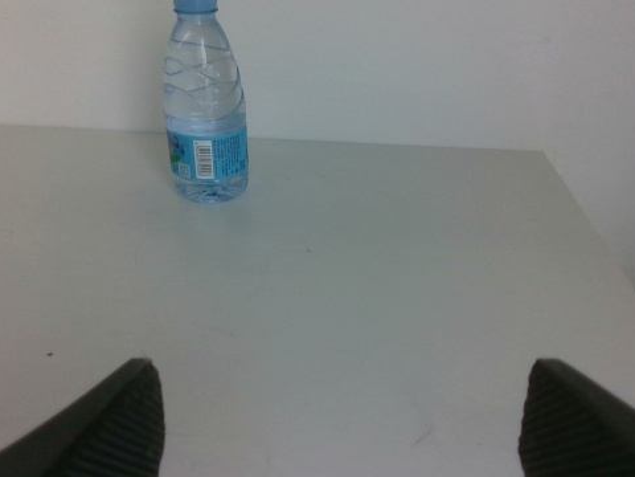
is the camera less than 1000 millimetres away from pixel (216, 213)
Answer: yes
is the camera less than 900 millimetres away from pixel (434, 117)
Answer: yes
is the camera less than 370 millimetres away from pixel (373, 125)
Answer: no
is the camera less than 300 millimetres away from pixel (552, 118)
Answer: no
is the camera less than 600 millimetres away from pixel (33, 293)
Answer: yes
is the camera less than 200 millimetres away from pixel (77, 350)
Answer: no
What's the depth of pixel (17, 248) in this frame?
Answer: 445 millimetres
